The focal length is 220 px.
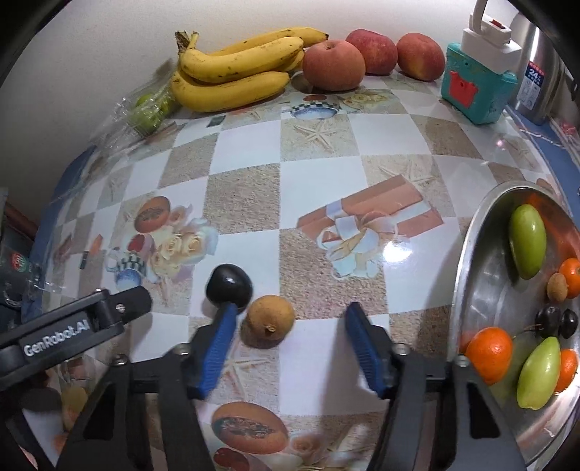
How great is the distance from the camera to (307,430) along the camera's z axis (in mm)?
101

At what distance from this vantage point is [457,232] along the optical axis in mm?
126

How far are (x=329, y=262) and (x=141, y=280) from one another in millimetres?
158

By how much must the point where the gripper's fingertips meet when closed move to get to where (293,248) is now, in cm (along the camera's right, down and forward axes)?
(0.2, -3.7, 1.7)

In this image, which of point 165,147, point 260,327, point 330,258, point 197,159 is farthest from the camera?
point 165,147

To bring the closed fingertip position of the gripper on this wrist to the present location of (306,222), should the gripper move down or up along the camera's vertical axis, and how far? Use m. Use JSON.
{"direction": "up", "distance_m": 0.055}

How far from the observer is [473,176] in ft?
0.45

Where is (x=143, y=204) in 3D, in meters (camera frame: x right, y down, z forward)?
(-0.154, -0.047, 0.196)

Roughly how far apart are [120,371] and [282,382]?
0.09 m

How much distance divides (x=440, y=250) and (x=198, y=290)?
172 millimetres

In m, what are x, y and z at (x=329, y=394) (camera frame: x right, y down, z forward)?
(0.024, 0.085, 0.109)

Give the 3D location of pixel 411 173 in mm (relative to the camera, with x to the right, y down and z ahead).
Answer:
(97, -60, 149)

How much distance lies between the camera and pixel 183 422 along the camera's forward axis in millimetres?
41

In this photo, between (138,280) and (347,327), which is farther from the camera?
(138,280)

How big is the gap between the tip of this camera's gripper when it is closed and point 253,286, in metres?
0.03

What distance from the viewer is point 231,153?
0.629 ft

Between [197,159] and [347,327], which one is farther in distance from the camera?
[197,159]

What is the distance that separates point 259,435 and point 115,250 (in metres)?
0.22

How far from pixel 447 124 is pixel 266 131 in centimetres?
19.4

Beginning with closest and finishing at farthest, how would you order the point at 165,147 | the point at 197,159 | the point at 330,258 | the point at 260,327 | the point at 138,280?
the point at 260,327 → the point at 330,258 → the point at 138,280 → the point at 197,159 → the point at 165,147

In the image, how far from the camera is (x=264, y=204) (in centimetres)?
16.4

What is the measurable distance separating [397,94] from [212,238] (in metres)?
0.26

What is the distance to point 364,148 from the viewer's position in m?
0.17

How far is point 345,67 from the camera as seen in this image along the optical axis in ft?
0.56

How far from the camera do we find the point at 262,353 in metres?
0.12

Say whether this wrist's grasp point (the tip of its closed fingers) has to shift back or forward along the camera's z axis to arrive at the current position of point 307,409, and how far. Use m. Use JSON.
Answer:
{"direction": "back", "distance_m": 0.022}

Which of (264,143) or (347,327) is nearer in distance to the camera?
(347,327)
